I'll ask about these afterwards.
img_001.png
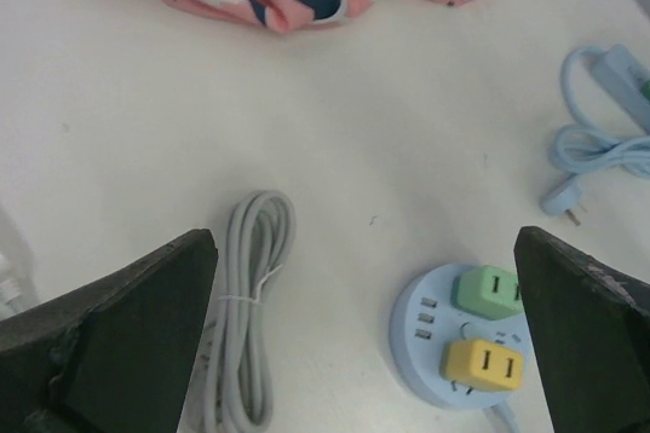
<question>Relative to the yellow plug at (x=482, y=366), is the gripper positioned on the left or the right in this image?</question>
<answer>left</answer>
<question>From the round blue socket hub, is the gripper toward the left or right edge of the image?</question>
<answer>left</answer>
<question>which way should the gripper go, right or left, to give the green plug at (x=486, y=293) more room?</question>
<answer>left</answer>
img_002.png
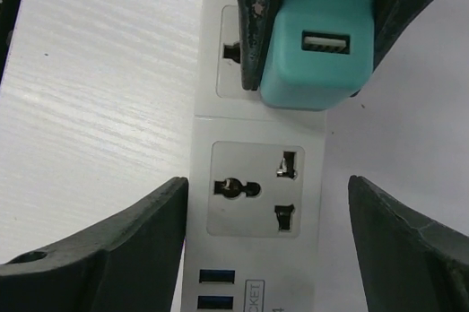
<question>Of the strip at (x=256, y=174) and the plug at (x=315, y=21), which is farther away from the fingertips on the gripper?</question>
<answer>the plug</answer>
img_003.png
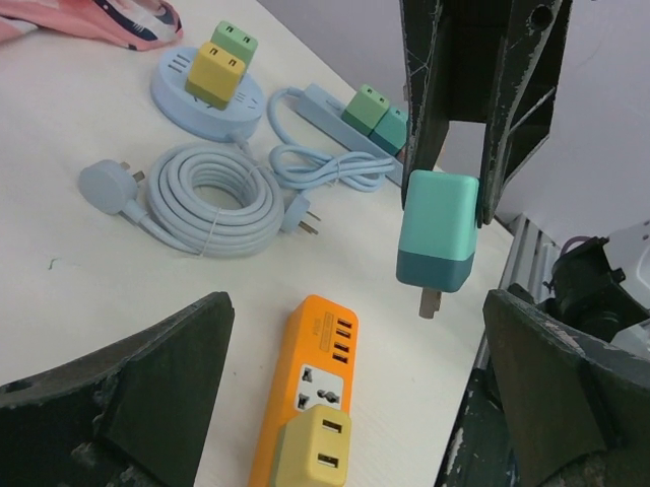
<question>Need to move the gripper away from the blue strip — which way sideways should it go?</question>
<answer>right</answer>
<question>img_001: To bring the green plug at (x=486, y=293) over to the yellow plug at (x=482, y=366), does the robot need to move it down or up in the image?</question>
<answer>down</answer>
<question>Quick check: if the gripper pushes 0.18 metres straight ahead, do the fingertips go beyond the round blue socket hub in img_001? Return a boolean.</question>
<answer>true</answer>
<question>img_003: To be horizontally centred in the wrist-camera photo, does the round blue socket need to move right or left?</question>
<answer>right</answer>
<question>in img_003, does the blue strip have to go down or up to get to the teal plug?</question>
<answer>down</answer>
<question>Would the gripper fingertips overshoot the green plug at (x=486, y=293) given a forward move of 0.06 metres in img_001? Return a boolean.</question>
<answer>false</answer>
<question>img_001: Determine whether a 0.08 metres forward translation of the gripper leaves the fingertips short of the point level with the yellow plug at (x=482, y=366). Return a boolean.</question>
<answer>false</answer>
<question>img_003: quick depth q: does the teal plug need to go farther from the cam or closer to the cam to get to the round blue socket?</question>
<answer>farther</answer>
